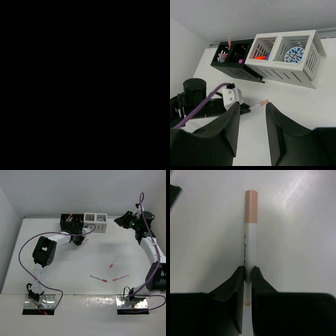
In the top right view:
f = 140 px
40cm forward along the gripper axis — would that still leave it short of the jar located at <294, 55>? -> no
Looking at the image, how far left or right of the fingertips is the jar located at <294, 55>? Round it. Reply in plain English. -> Laterally, the jar located at <294, 55> lies away from the gripper tips by 11cm right.
